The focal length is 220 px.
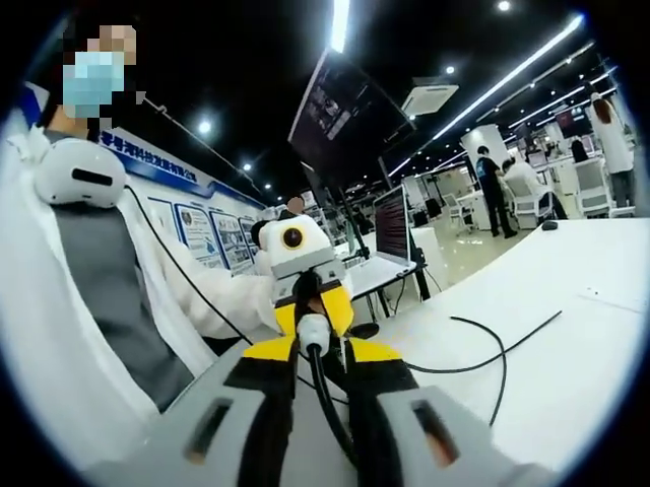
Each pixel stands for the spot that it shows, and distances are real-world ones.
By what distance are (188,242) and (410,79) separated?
3.441 metres

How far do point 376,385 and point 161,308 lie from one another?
12.63 inches

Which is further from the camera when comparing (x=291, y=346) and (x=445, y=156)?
(x=445, y=156)

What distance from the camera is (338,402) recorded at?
340 mm

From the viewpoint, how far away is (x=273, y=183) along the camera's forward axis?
4663mm

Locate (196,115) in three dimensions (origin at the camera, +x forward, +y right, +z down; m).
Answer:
(1.894, -1.551, -1.571)

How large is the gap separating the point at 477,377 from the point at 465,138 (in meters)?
6.372

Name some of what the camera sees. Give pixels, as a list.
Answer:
- cable (322, 400)

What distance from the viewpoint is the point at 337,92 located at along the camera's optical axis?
53.1 cm

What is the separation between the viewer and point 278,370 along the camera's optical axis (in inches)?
3.03

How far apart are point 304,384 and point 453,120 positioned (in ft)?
17.696

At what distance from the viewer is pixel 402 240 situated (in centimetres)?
63.0

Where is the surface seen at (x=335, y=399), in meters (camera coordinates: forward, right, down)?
(0.342, 0.021, 0.305)

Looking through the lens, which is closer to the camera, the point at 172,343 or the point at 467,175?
the point at 172,343

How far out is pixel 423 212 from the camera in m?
5.110

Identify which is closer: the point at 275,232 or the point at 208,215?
the point at 275,232

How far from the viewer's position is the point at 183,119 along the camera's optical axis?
181.6 cm

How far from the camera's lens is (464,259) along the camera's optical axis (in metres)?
2.623
